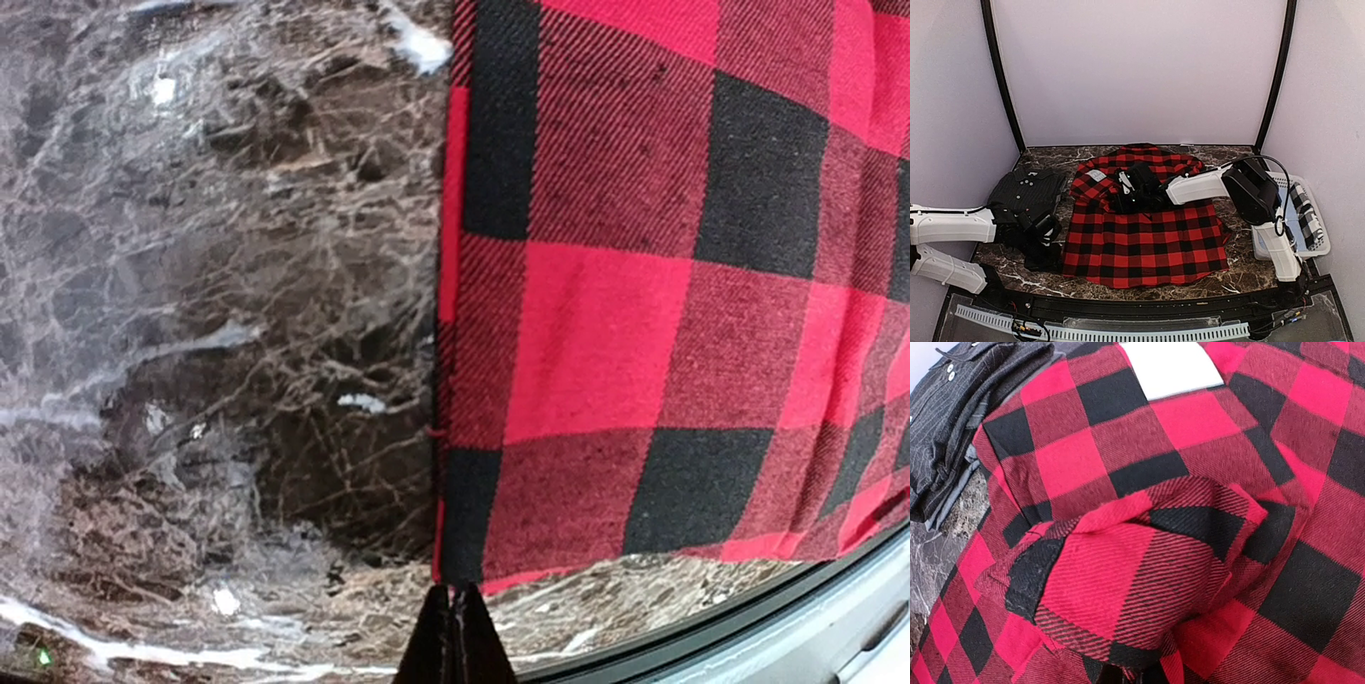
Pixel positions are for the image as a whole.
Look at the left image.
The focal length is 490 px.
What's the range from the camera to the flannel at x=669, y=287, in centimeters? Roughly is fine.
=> 9 centimeters
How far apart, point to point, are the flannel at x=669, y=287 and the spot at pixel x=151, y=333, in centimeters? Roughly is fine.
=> 10 centimeters
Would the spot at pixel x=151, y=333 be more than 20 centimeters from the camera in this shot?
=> no
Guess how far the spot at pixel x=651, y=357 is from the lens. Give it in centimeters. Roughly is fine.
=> 9 centimeters
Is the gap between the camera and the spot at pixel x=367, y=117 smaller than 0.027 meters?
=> no
